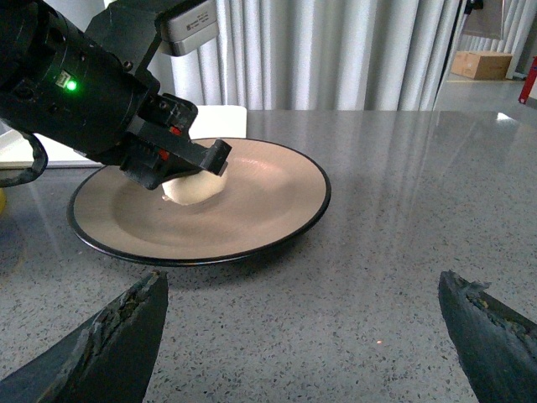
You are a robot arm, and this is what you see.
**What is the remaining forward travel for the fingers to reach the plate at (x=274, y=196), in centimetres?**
around 21.1 cm

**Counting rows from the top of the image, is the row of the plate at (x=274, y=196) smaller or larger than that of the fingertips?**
smaller

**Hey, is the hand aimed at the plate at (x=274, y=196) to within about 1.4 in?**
no

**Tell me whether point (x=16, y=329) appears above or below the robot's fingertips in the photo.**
below

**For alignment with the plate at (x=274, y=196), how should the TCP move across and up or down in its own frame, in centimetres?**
left by 0.3 cm, down by 8.6 cm

